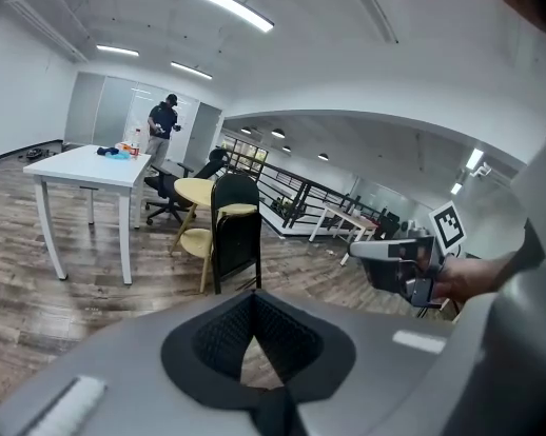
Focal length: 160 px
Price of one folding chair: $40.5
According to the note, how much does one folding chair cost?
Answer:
$40.5
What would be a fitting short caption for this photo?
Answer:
Gripper's view of an open office
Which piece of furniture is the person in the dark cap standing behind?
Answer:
The person is standing behind the white table.
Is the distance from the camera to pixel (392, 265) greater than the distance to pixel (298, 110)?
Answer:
no
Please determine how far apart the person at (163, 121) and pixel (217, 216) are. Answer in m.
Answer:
2.78 metres
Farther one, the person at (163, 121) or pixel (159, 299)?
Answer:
the person at (163, 121)
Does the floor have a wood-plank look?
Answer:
Yes, the floor looks like wooden planks.
